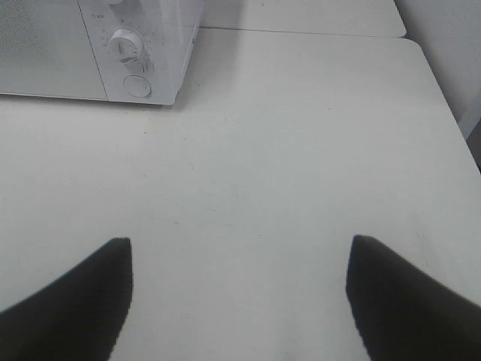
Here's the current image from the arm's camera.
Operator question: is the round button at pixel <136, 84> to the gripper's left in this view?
yes
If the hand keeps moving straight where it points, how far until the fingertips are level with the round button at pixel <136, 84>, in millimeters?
411 millimeters
